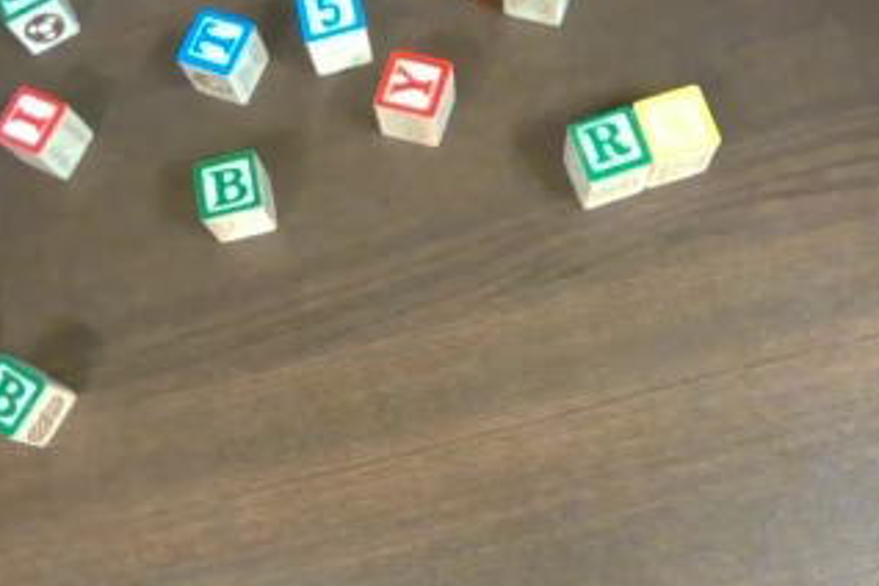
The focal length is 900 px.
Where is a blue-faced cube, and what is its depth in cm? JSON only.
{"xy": [219, 48], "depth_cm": 43.7}
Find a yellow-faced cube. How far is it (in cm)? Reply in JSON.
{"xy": [675, 117], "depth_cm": 39.8}
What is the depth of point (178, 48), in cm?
47.7
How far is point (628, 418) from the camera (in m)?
0.397
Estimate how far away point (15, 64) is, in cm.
48.8
